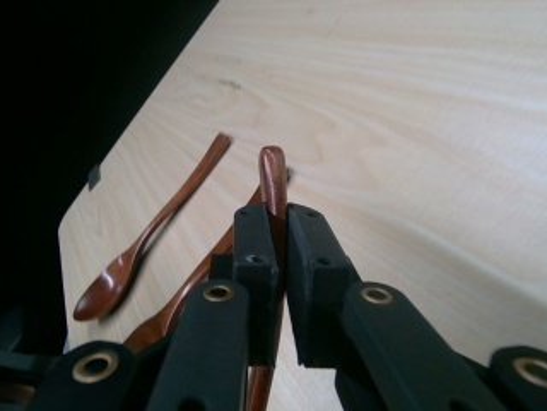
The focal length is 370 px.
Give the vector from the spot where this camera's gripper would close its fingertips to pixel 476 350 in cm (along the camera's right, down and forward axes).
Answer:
(6.7, 4.0, 1.3)

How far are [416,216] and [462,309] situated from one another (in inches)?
1.64

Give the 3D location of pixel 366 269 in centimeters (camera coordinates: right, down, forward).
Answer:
(3.9, 2.7, 16.3)

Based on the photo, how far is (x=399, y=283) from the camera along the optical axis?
15.1 cm

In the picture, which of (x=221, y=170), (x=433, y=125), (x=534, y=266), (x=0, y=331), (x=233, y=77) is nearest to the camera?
(x=534, y=266)

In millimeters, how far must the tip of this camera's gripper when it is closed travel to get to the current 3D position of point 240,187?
139

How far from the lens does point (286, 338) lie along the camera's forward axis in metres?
0.170

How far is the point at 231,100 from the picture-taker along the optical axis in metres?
0.318

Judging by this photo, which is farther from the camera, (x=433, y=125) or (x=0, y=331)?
(x=0, y=331)

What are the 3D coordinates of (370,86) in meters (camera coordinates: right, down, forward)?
(0.054, -0.068, 0.216)

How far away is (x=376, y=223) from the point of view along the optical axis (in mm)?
170

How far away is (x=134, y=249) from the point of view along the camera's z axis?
11.08 inches

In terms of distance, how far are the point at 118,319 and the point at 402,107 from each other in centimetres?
23.6

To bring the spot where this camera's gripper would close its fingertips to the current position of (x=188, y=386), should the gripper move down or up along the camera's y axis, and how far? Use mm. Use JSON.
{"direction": "down", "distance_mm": 17}

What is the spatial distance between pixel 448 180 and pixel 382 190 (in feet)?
0.093

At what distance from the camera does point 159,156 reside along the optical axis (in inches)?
14.17

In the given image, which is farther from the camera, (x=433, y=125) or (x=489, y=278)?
(x=433, y=125)

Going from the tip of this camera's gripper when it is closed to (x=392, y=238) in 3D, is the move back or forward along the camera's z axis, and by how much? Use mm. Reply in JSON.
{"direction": "forward", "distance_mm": 50}

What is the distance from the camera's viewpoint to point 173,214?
11.32 inches

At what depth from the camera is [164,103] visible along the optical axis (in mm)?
423

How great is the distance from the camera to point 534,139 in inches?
5.76

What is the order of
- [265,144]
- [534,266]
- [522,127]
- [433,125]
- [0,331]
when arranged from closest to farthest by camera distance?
[534,266] → [522,127] → [433,125] → [265,144] → [0,331]

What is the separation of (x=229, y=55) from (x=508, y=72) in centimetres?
26.4

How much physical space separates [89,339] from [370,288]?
10.96 inches

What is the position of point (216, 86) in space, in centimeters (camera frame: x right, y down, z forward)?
(-5.6, -11.4, 35.4)

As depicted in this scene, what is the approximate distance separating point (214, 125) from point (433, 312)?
0.233m
